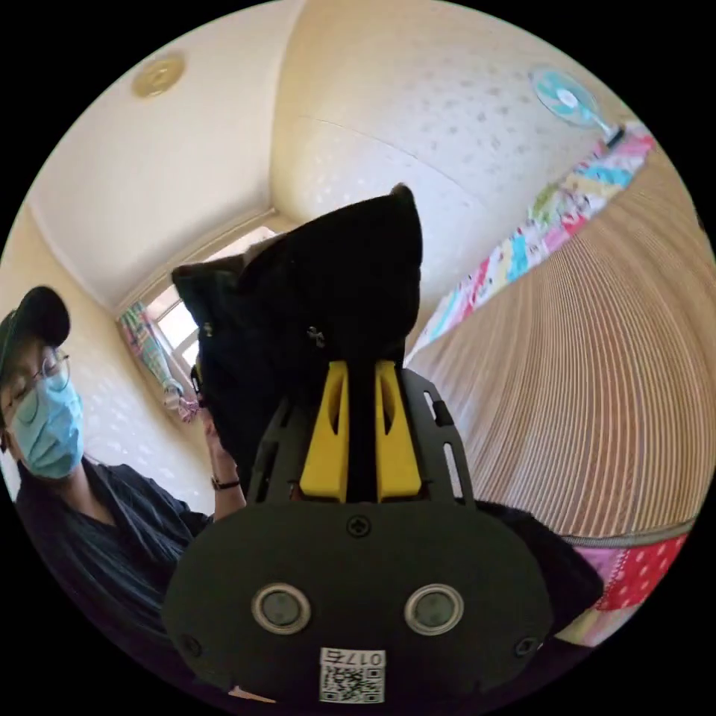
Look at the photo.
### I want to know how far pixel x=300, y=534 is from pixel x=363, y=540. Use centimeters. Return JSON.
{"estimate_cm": 1.6}

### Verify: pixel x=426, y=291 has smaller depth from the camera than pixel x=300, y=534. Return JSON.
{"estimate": false}

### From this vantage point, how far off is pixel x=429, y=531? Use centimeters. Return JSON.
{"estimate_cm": 4.3}

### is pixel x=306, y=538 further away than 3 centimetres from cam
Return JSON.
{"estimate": true}

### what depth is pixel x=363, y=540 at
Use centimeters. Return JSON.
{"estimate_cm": 4.2}

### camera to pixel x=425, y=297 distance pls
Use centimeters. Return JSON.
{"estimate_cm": 184.7}

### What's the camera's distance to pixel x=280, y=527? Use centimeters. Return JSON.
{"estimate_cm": 4.3}

